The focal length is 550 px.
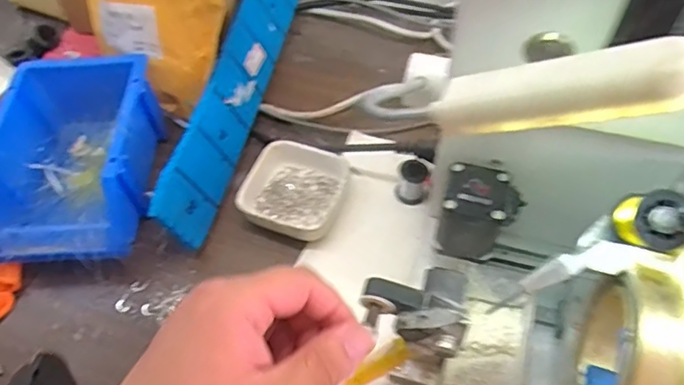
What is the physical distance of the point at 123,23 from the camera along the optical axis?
1.658 feet

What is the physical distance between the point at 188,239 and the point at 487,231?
0.246 metres

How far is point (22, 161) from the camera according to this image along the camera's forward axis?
1.644 ft

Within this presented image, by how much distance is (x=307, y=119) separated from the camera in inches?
21.32

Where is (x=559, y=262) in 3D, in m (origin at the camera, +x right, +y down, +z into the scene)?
(0.104, 0.034, 0.264)

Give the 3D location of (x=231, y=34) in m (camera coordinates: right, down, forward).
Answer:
(-0.108, -0.154, 0.535)

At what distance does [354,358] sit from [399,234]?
227 millimetres

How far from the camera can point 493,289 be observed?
0.399m

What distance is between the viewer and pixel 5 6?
736 mm

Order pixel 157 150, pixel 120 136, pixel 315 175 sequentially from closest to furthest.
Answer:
pixel 120 136, pixel 315 175, pixel 157 150

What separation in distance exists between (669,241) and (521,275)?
15.9cm

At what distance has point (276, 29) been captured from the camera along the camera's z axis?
1.970ft

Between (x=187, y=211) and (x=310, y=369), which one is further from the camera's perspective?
(x=187, y=211)

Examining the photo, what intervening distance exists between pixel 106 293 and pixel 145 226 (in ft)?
0.217

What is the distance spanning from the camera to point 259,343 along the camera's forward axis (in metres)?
0.251

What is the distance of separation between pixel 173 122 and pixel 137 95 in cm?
8.3

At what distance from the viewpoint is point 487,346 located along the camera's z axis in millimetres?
385

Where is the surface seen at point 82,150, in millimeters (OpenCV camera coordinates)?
(-264, -42, 558)

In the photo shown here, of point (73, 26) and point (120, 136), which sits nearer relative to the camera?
point (120, 136)

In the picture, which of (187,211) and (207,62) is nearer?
(187,211)

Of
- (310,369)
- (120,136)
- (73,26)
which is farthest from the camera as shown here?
(73,26)

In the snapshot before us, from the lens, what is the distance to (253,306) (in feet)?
0.825

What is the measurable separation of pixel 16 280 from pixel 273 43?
33.6 centimetres
